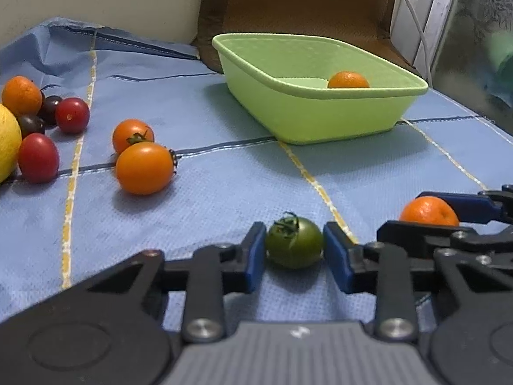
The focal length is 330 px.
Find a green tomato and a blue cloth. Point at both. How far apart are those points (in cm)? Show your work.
Green tomato: pixel (294, 242), depth ≈ 14.5 cm
Blue cloth: pixel (213, 186), depth ≈ 20.0 cm
Offset in the image plane ≈ 5.6 cm
Depth offset = 20.0 - 14.5 = 5.5 cm
Straight-line distance = sqrt(offset in the image plane^2 + depth offset^2) = sqrt(5.6^2 + 5.5^2) = 7.8 cm
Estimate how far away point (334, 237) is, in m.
0.133
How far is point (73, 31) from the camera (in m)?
0.337
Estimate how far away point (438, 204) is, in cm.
17.6
